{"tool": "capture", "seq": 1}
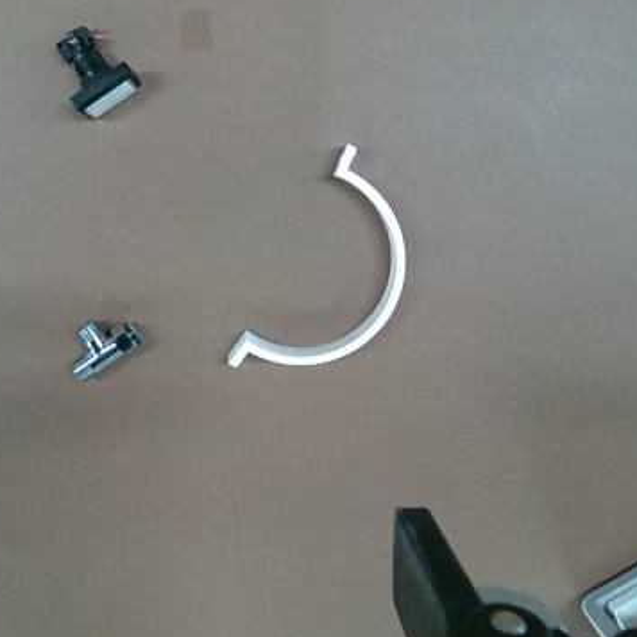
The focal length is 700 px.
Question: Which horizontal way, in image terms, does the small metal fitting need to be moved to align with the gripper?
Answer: right

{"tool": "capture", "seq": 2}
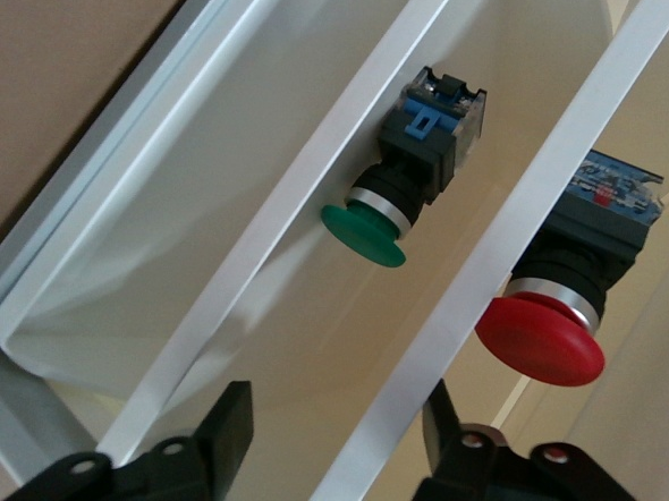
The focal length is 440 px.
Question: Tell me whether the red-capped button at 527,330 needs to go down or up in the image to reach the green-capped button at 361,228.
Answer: up

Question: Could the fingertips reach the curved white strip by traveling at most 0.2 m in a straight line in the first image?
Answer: No.

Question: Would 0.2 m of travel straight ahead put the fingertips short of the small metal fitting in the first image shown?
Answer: Yes.

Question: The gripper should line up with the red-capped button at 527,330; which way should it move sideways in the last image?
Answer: right

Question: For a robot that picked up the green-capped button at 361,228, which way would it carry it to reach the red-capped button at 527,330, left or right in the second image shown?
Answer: right

